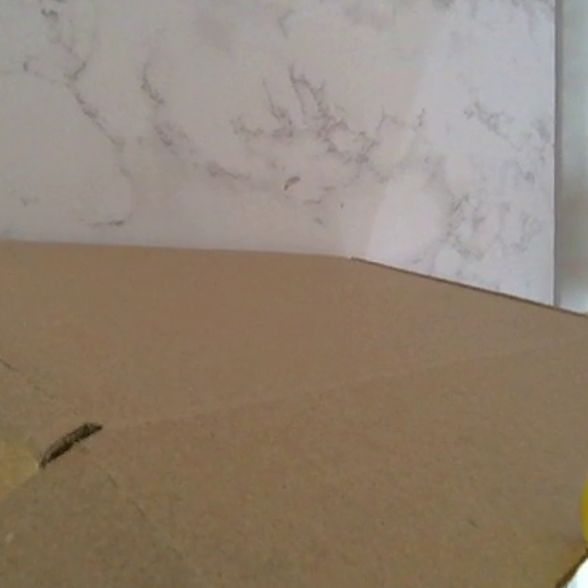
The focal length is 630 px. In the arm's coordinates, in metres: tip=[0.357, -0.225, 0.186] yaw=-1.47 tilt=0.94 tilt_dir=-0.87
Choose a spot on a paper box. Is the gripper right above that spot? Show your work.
Paper box: at (280, 432)
Where the gripper would land: (267, 480)
Gap right in the image ≈ 0.013 m
Gap up in the image ≈ 0.004 m
Image right, in the arm's axes = (cos(yaw), sin(yaw)) = (cos(-1.47), sin(-1.47)) = (0.101, -0.995)
Image up, in the arm's axes = (-sin(yaw), cos(yaw)) = (0.995, 0.101)
Move = gap right × image right + gap up × image up = 0.013 × (0.101, -0.995) + 0.004 × (0.995, 0.101) = (0.005, -0.013) m
Goal = tip + move = (0.357, -0.225) + (0.005, -0.013) = (0.362, -0.238) m
Length of the move = √(0.005² + (-0.013)²) = 0.014 m
Lined up (within 0.02 m)? 0.014 < 0.02, so yes
